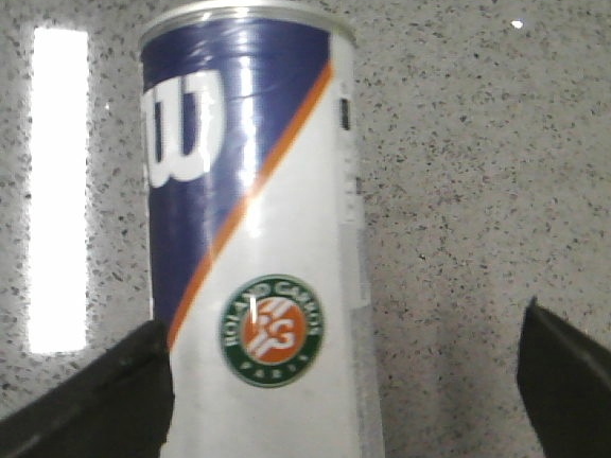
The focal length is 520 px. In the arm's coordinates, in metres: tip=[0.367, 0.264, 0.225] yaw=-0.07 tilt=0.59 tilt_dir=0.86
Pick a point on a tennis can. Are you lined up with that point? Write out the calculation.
Tennis can: pixel (254, 232)
Where the gripper would land: (335, 347)
Offset right in the picture ≈ -0.020 m
Offset up in the picture ≈ 0.028 m
Picture right, in the arm's axes = (cos(yaw), sin(yaw)) = (cos(-0.07), sin(-0.07)) = (0.998, -0.070)
Picture up, in the arm's axes = (-sin(yaw), cos(yaw)) = (0.070, 0.998)
Move = offset right * picture right + offset up * picture up = -0.020 * (0.998, -0.070) + 0.028 * (0.070, 0.998) = (-0.018, 0.029) m
New position = tip + move = (0.367, 0.264) + (-0.018, 0.029) = (0.349, 0.293) m
Distance to move = sqrt((-0.018)^2 + 0.029^2) = 0.034 m
Lined up (within 0.02 m)? 0.034 >= 0.02, so no
